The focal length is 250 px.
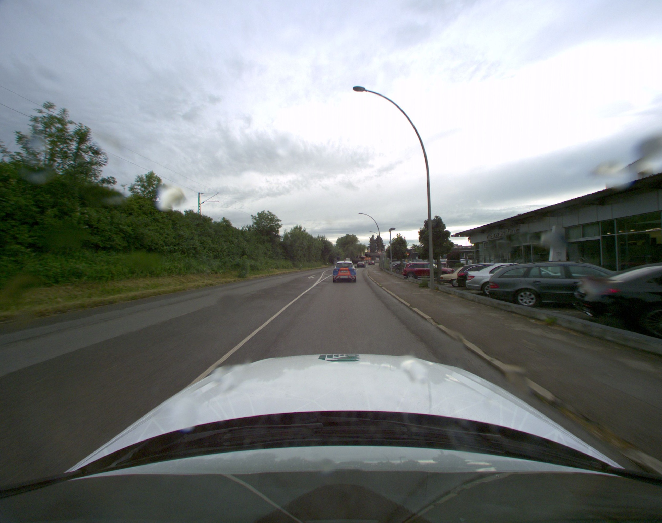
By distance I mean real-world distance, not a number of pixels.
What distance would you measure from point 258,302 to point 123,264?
830 centimetres

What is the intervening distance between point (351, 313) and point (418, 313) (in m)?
1.88

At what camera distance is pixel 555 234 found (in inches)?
745

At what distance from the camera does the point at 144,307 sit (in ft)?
27.0

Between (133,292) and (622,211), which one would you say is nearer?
(133,292)

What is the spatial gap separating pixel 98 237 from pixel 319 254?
56367 millimetres

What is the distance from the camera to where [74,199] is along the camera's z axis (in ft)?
38.7

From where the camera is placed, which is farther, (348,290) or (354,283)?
(354,283)

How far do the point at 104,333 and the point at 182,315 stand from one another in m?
1.77

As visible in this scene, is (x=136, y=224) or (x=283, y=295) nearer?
(x=283, y=295)

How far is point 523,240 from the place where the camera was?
923 inches

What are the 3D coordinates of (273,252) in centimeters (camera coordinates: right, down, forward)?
(-947, -116, 3806)

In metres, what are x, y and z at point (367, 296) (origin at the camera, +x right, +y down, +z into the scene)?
(1.35, 1.53, 10.52)

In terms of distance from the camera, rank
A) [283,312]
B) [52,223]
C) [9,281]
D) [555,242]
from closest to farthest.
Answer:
[283,312]
[9,281]
[52,223]
[555,242]

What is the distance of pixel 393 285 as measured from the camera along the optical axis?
14412 millimetres

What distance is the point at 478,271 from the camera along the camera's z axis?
11214mm

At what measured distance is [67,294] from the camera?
897 cm

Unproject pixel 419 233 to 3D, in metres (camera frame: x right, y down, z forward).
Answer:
(6.64, -2.05, 19.62)

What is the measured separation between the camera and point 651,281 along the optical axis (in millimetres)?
4987

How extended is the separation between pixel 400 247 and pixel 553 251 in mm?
16944

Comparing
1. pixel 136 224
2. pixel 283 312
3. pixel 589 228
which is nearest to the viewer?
pixel 283 312

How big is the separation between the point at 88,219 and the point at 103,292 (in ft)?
13.2

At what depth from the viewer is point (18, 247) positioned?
329 inches
